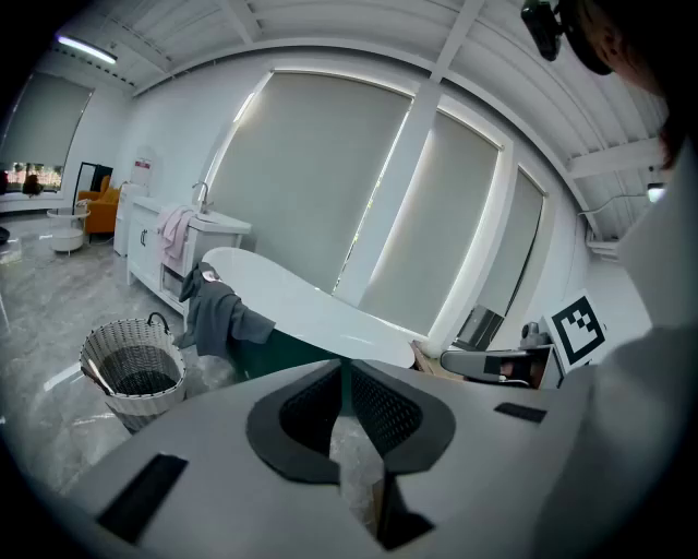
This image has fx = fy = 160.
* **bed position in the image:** no bed in view
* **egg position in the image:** no egg in this image
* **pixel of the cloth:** 215,308
